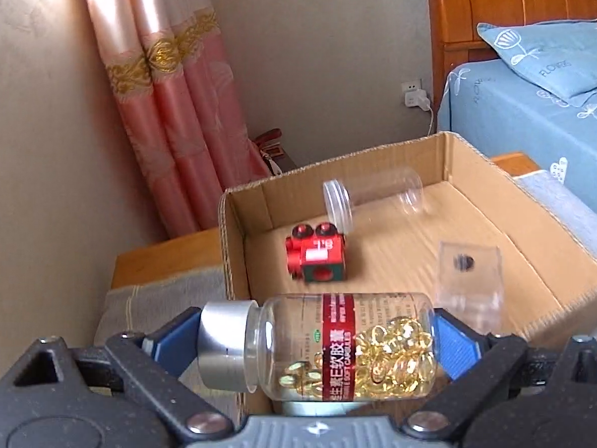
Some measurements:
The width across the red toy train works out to 0.05 metres.
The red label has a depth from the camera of 0.13 metres.
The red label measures 0.01 metres across.
